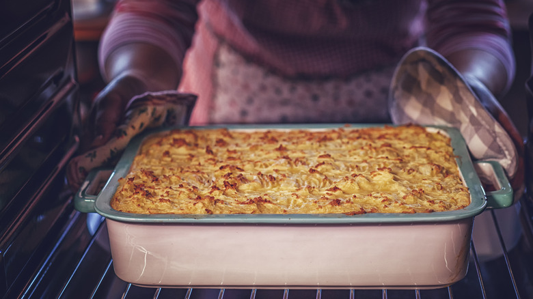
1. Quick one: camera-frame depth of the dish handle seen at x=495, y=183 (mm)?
704 millimetres
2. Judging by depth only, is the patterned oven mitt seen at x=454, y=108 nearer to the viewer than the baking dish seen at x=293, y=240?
no
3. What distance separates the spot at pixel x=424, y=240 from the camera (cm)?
61.8 centimetres
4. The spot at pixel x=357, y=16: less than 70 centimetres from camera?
no
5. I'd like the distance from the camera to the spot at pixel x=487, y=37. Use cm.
103.4 centimetres
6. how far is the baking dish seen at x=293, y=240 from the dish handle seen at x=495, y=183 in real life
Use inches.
8.3 inches
